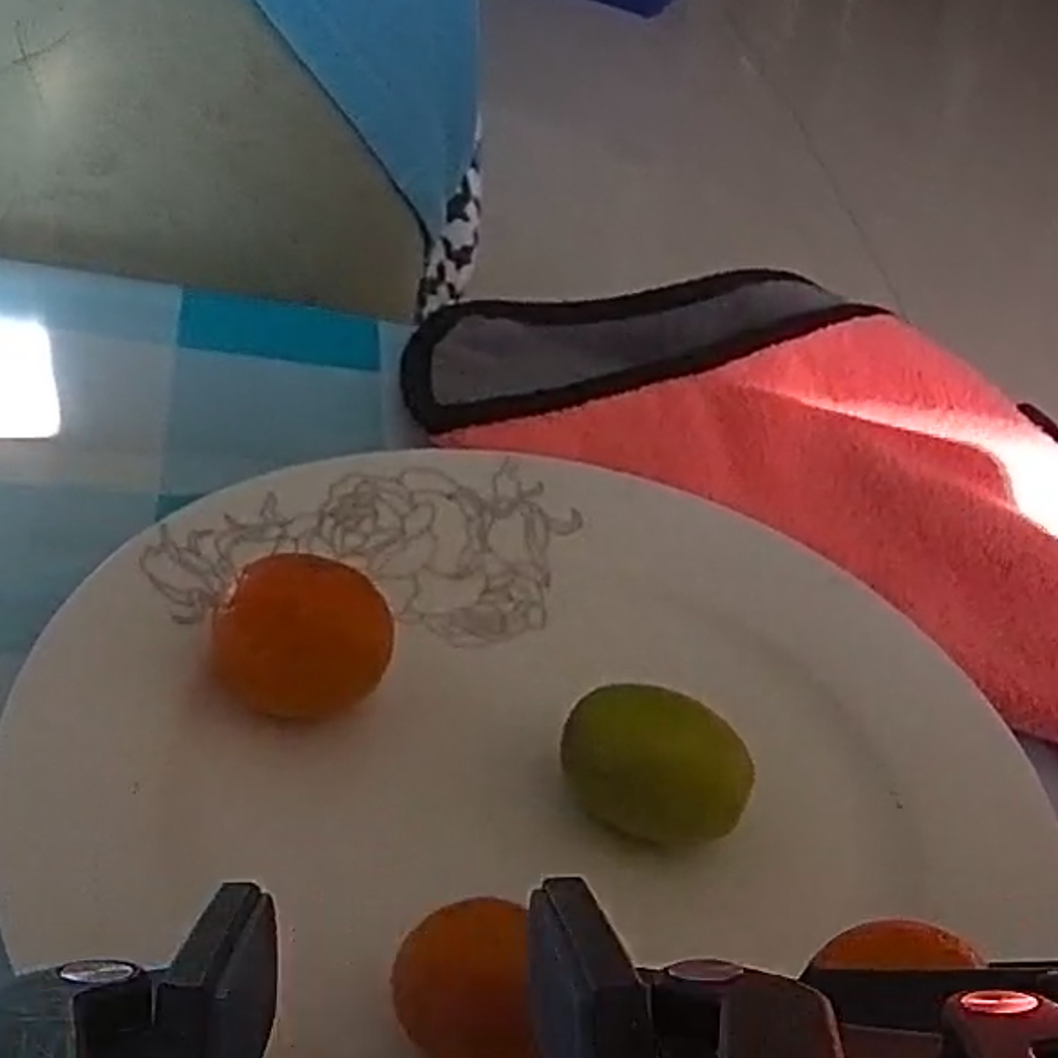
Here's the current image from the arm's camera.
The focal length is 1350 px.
direction to move the white plate seen at <536, 585> to reach the pink towel seen at <847, 438>, left or right: right
In this photo, the way the pink towel seen at <847, 438> must go, left or right, to reach the orange seen at <304, 624> is left.
The side of the image the green fruit seen at <657, 764> must move toward to reach the orange seen at <304, 624> is the left.
